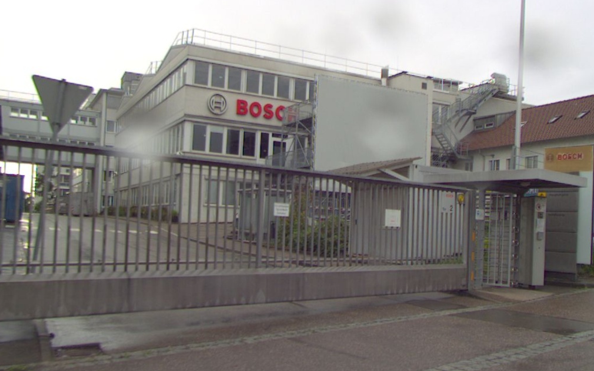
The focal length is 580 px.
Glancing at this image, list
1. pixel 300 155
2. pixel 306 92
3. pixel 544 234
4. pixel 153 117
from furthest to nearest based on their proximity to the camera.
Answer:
pixel 153 117 → pixel 306 92 → pixel 300 155 → pixel 544 234

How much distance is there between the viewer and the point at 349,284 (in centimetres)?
978

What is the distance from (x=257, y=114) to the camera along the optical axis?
42599 millimetres

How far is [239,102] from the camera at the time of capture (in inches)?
1655

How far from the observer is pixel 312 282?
9.22 m

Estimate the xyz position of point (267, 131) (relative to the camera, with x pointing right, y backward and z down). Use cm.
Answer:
(-224, -4308, -379)

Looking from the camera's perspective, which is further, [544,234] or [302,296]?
[544,234]

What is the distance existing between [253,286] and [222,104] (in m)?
34.0

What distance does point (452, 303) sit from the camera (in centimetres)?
1075

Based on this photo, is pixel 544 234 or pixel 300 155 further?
pixel 300 155

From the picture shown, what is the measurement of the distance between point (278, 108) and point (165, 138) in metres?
9.07

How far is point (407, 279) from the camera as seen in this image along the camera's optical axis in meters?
10.7

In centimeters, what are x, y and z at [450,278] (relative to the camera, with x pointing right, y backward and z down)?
(301, -1150, 177)

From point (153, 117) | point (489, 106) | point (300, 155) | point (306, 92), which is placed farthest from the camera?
point (489, 106)

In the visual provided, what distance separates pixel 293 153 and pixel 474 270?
1073 inches

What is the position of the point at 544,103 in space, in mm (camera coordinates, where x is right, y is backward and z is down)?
(20906, -49988, -6654)

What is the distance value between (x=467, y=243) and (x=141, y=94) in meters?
46.5

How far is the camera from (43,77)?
8137mm

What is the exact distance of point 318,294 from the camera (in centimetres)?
934

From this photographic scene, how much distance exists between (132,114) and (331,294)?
5245 cm

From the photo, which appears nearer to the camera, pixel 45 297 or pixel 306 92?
pixel 45 297

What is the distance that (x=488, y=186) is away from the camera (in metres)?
12.5

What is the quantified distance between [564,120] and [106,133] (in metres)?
57.1
